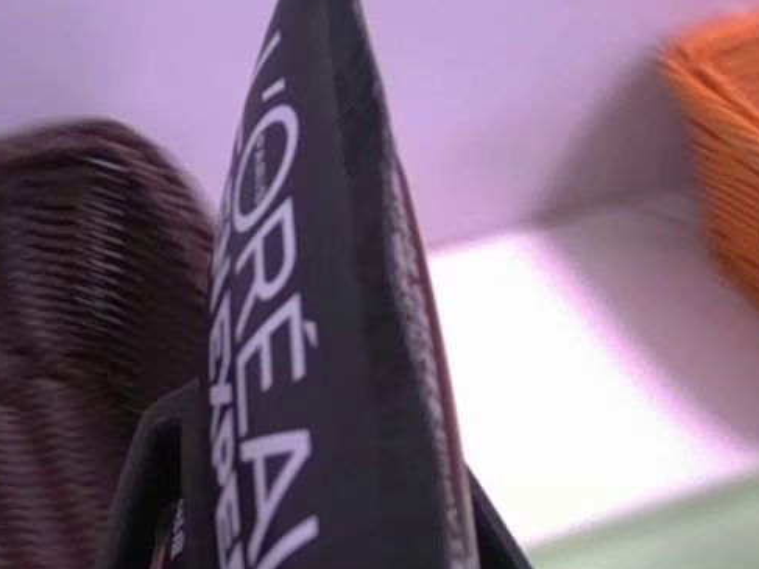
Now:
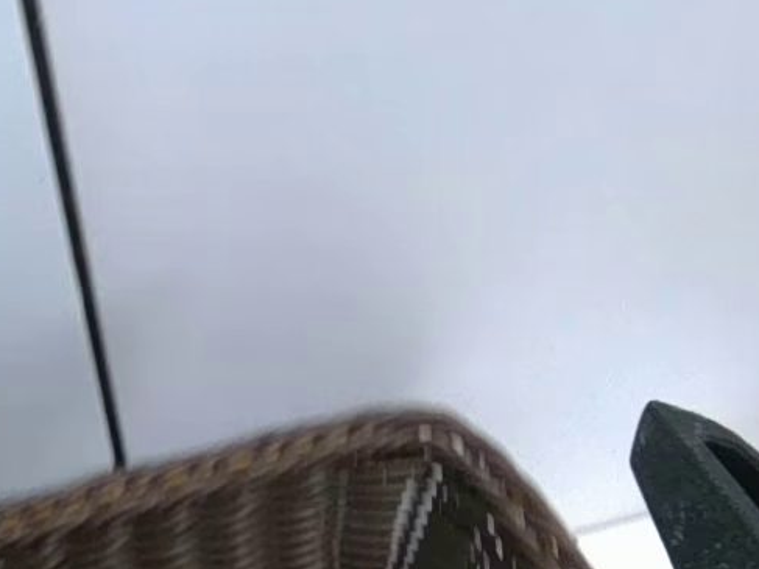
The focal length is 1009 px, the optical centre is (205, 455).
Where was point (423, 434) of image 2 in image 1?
[99, 138]
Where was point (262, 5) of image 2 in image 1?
out of view
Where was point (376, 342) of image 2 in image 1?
[46, 55]
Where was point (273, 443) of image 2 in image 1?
out of view
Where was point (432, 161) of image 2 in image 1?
out of view
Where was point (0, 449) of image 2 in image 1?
out of view
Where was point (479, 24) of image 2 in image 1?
out of view
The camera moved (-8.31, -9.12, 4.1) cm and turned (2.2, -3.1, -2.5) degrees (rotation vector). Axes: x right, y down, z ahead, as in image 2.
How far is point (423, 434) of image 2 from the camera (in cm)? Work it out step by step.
In image 1: (99, 138)
Lens distortion: small
With the camera's turn undone = (99, 138) rotated by (-2.2, 3.1, 2.5) degrees = (168, 178)
Parallax in y = 178 - 434 = -256 px
Pixels from centre = 178 - 455 = -277 px
Depth = (focal length * move down - pixels from centre * move ahead) / parallax = (1009 * (-9.12) - (-277) * 4.1) / (-256) = (-9202.08 - (-1135.7)) / (-256) = -8066.38 / (-256) = 31.5 cm
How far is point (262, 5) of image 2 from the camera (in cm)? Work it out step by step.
In image 1: out of view, so can't triangulate
Estimated depth: about 22.8 cm
